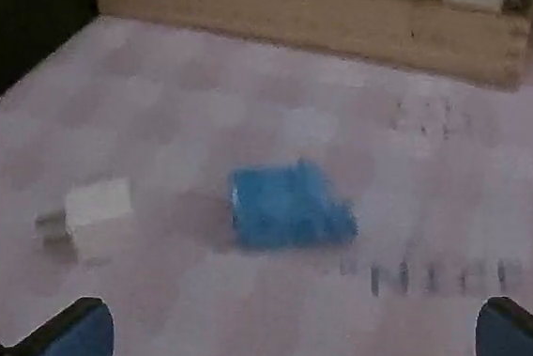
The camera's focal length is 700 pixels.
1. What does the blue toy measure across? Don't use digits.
Five centimetres
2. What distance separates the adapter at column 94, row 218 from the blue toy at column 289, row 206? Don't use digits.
Eight centimetres
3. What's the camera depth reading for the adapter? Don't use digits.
Twenty-eight centimetres
